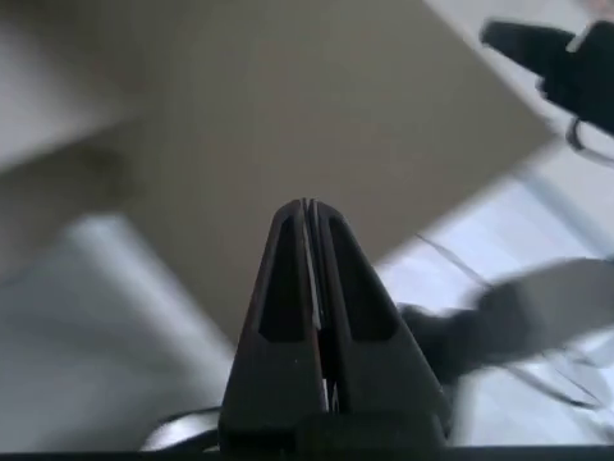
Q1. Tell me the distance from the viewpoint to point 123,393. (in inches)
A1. About 28.9 in.

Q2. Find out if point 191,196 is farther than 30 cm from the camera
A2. Yes.

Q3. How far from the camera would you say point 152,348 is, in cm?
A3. About 80.9 cm.

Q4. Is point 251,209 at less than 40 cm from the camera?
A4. No.

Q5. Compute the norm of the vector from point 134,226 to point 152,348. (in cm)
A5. About 25.2 cm.

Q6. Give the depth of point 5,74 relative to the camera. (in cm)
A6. About 46.9 cm.

